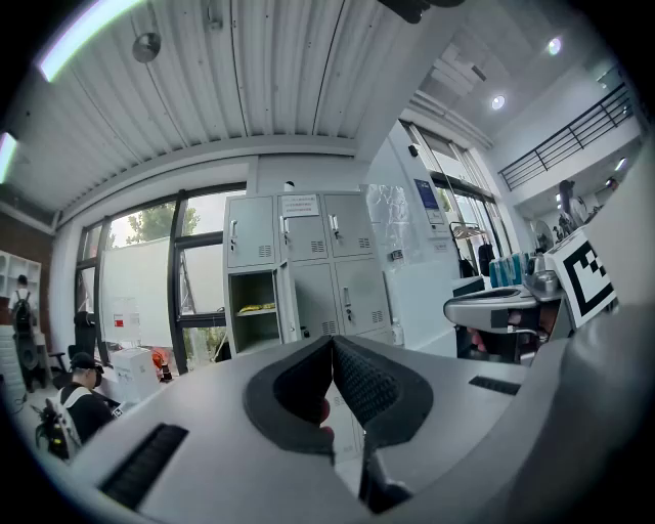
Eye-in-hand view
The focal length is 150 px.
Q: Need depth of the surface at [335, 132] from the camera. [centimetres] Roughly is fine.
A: Roughly 147 cm.
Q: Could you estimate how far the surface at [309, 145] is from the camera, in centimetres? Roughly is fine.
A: 142 cm, roughly.
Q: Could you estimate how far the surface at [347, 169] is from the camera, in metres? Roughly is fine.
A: 1.59 m, roughly.
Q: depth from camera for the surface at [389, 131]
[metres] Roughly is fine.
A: I'd say 1.26 m.
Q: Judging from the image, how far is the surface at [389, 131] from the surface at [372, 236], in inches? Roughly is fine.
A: It comes to 50 in.
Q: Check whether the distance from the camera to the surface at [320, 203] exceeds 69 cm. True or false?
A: true
